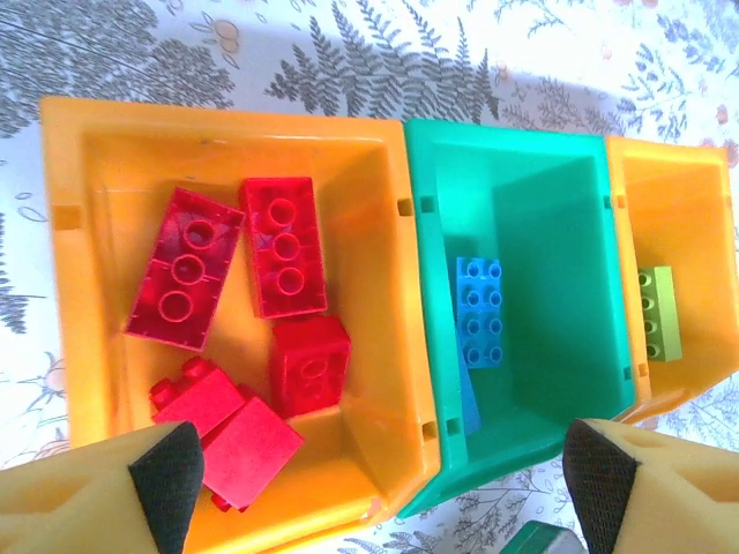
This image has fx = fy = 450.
(1) From the camera's view, to which side is the red studded plastic brick at (180, 289) displaced from the gripper, right or left?
Solution: left
(2) Would a hand coming straight in from the left edge of the frame pass the red studded plastic brick at (180, 289)'s horizontal position before reaching the blue brick at (478, 274)'s?
Solution: yes
(3) If a perception system reported the blue brick at (478, 274)'s side relative to the gripper in the camera view without error, which side would it report, left or right?
Solution: right
